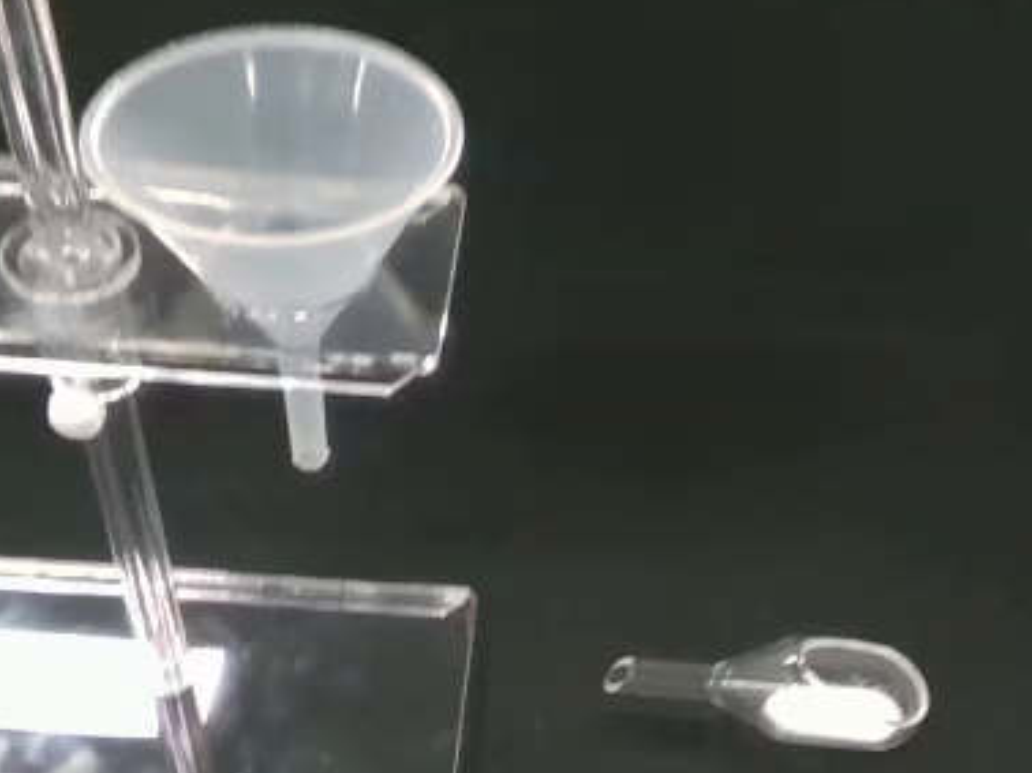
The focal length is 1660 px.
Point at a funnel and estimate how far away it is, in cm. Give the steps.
Pixel: (271, 170)
Endpoints: (203, 281), (454, 101)
Span in pixels = √((454 - 203)² + (281 - 101)²) = 309 px
Real span ≈ 7.4 cm
Distance from the camera = focal length × real span / span in pixels = 1660 × 7.4 / 309 = 39.8 cm
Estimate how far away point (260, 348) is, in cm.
40.6
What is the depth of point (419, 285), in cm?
42.1
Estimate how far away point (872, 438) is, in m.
0.656
